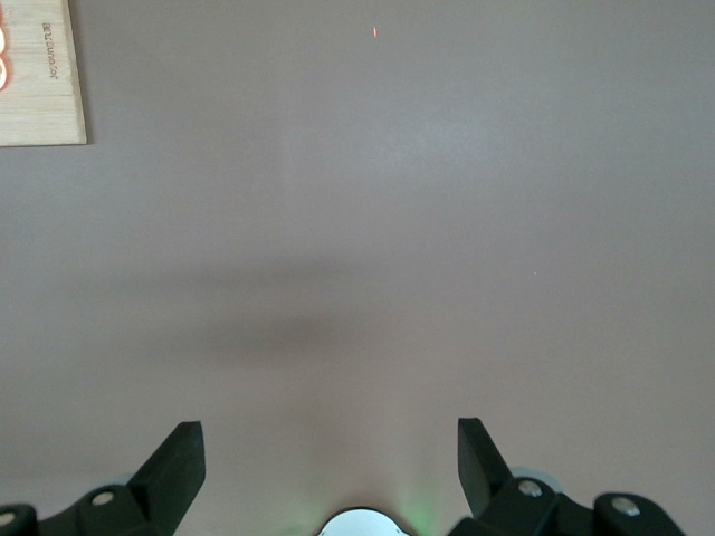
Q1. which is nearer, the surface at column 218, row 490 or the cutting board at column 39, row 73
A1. The cutting board at column 39, row 73

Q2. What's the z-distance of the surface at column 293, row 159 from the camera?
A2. 61.8 centimetres

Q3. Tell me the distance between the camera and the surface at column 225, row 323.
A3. 66.1 centimetres

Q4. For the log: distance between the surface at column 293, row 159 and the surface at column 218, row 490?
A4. 55.2 centimetres

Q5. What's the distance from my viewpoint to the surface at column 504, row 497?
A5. 10.2 centimetres

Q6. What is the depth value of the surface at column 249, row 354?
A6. 67.0 centimetres

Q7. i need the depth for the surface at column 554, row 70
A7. 59.6 centimetres

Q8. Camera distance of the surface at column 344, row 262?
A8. 64.4 centimetres

